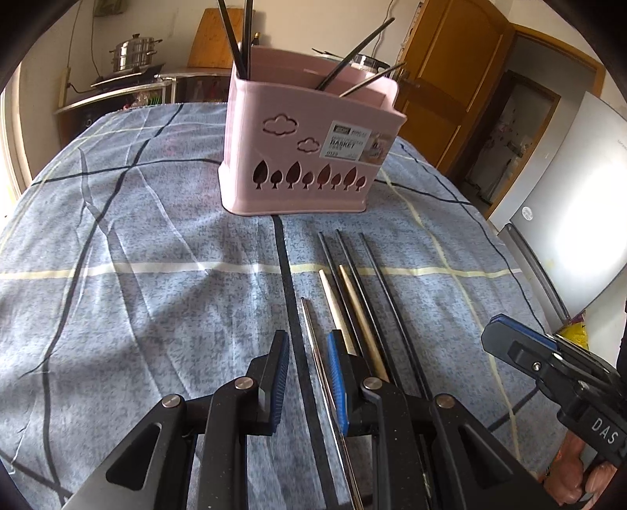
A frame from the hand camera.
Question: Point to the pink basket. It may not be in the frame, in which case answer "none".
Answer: (x=306, y=157)

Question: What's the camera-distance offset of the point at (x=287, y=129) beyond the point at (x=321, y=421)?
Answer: ~3.9cm

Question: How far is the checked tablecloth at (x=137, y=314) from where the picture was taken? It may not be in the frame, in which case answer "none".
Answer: ~11.4cm

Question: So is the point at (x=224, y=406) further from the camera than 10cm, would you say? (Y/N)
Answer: N

